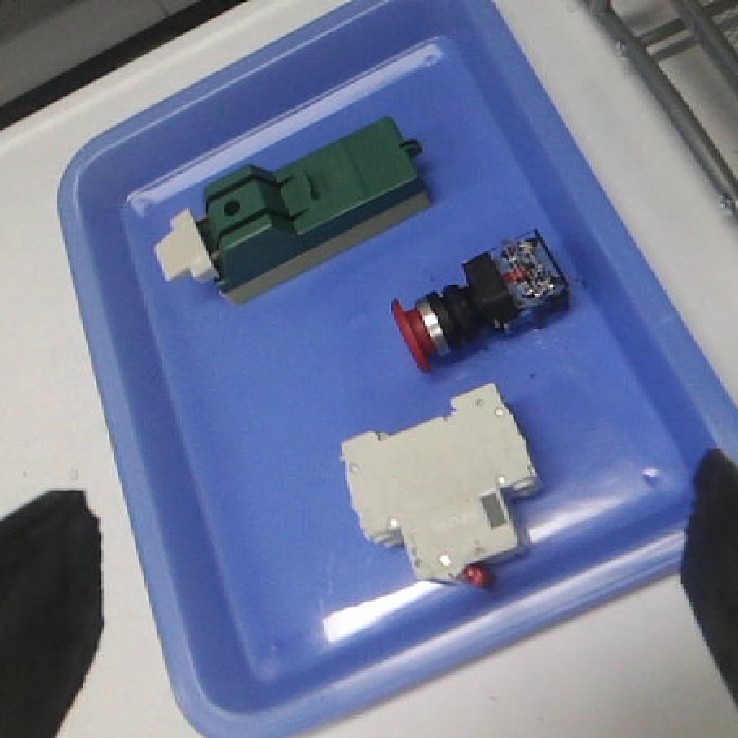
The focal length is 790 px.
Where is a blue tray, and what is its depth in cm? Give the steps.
Location: (296, 623)
Endpoints: (117, 461), (627, 235)
Size in the image = sqrt((627 - 117)**2 + (461 - 235)**2) = 558 px
Physical size ~ 25.6 cm
Depth = focal length * physical size / size in the image = 790 * 25.6 / 558 = 36.2 cm
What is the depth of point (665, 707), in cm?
30.9
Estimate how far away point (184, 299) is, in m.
0.431
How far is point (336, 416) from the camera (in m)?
0.385
